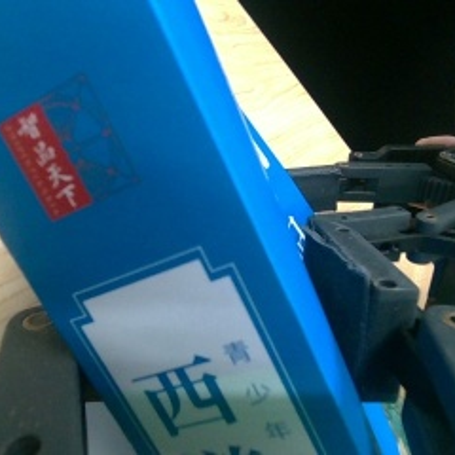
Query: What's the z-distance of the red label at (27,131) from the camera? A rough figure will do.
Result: around 5 centimetres
